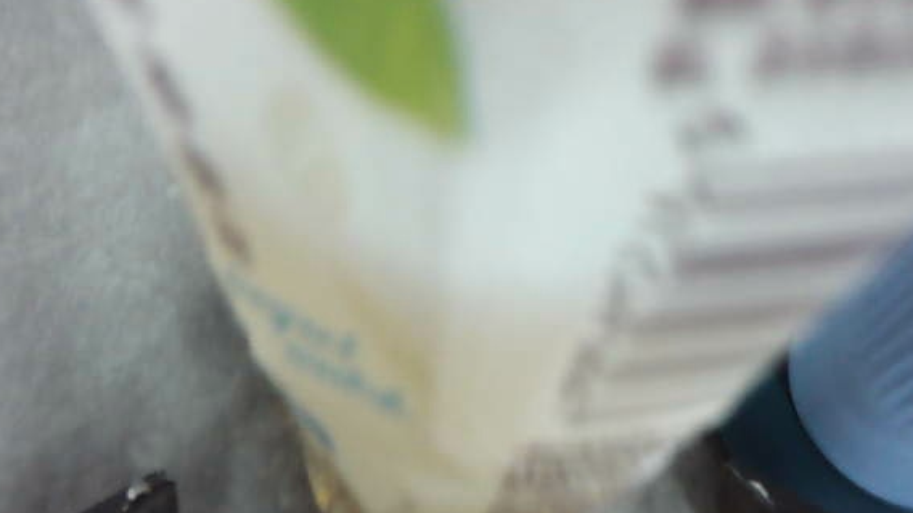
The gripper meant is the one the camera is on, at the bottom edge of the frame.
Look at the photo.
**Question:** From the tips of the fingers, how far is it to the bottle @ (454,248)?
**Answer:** It measures 78 millimetres.

